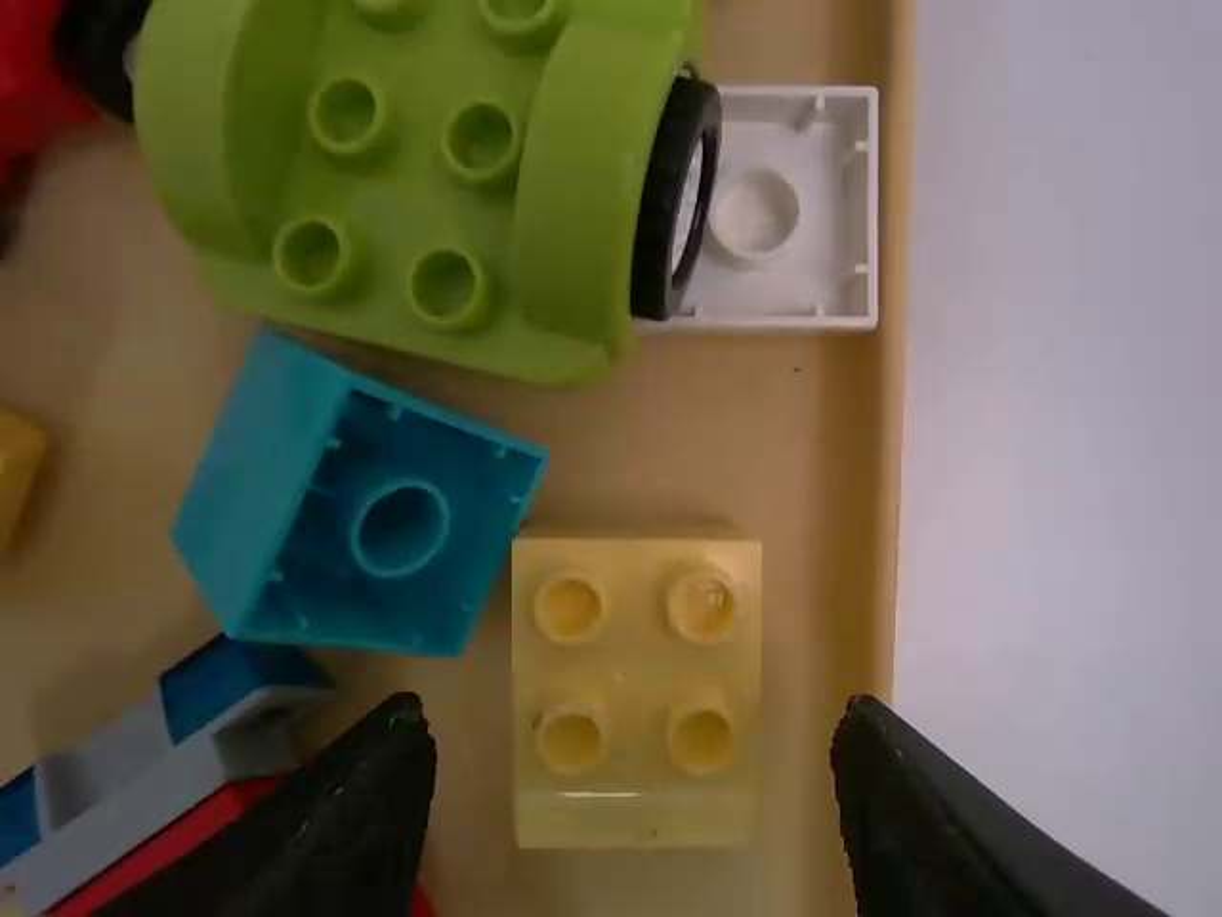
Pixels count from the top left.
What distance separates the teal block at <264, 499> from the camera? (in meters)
Around 0.086 m.
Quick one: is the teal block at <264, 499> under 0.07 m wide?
yes
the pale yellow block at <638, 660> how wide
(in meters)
Probably around 0.032 m.
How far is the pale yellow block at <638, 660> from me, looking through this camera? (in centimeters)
Its depth is about 9.6 cm.
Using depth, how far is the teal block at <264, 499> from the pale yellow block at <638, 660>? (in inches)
roughly 1.9 in
